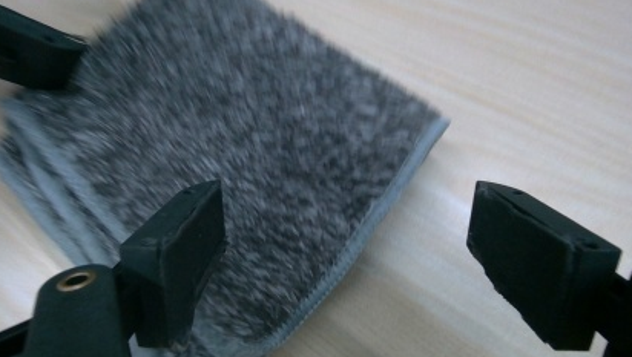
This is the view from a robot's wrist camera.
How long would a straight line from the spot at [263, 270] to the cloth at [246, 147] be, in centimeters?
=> 4.8 cm
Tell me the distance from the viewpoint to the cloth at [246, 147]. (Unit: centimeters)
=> 13.2 cm
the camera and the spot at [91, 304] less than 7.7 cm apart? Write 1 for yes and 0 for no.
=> 1
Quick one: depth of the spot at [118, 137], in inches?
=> 5.4 in
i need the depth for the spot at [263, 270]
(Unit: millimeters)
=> 117 mm
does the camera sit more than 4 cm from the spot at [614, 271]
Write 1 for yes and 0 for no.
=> 1
